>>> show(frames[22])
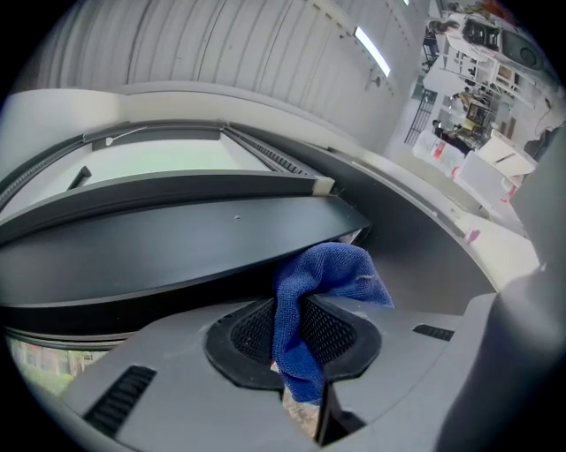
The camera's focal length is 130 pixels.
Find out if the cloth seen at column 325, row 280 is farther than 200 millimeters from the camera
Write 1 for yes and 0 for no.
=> 0
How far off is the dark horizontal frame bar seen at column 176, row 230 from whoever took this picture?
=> 66 millimeters
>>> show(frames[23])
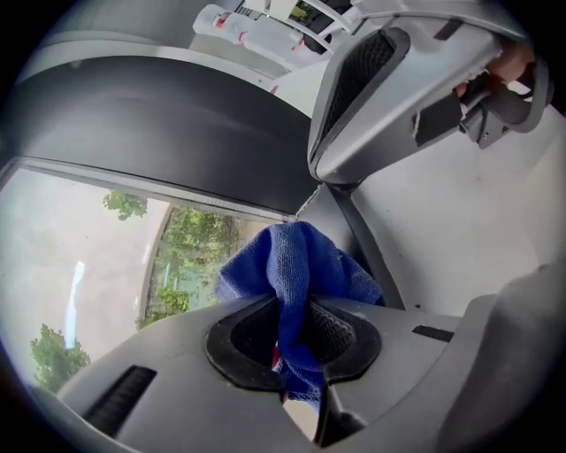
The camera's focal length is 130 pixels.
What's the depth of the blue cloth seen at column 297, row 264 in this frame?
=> 87 millimeters
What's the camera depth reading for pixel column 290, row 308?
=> 84 millimeters
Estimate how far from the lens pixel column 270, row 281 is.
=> 92 millimeters
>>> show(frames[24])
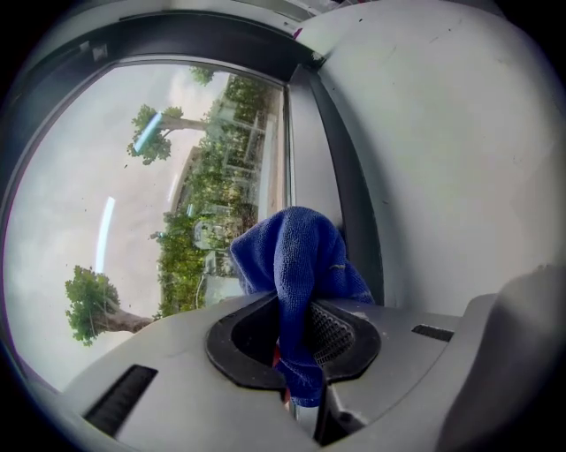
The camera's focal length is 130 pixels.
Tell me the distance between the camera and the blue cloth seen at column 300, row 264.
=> 82 millimeters
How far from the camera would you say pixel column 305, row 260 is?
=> 84 millimeters
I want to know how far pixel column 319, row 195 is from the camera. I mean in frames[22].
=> 165 millimeters
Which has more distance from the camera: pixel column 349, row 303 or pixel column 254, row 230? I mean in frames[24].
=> Pixel column 254, row 230
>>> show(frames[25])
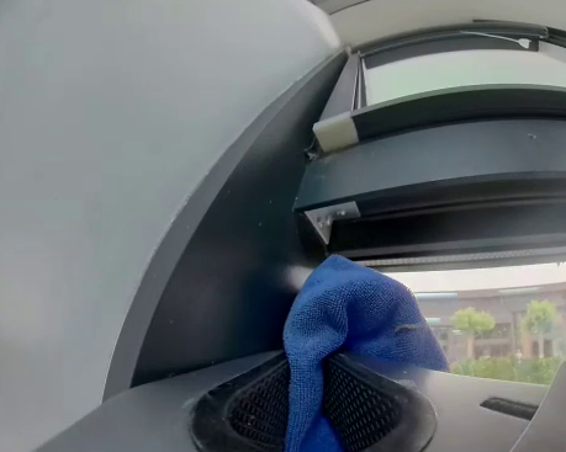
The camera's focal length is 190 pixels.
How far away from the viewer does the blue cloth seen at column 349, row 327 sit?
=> 82 millimeters
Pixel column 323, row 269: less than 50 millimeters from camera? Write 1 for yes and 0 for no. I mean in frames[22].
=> 0
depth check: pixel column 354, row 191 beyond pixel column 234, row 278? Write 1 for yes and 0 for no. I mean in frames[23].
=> 1
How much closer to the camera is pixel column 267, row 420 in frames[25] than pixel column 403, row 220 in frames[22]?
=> 59 millimeters
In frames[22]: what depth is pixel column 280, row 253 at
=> 88 millimeters
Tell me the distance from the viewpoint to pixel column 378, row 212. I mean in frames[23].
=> 133 millimeters
